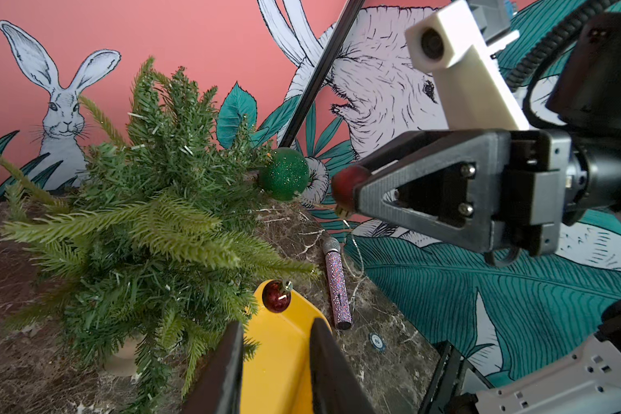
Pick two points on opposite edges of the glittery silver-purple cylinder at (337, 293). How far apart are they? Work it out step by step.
True size ~ 23.7 cm
Endpoints: (328, 234), (344, 329)
Size in the image = sqrt((344 - 328)**2 + (329 - 234)**2) = 96 px
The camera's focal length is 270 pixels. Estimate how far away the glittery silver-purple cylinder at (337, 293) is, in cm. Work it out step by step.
Distance from the camera = focal length * true size / size in the image = 270 * 23.7 / 96 = 66.7 cm
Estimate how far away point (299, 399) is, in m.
0.44
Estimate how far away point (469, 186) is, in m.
0.14
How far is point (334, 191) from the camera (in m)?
0.16
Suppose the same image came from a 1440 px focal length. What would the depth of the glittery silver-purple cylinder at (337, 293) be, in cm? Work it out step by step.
Distance from the camera = focal length * true size / size in the image = 1440 * 23.7 / 96 = 355.5 cm
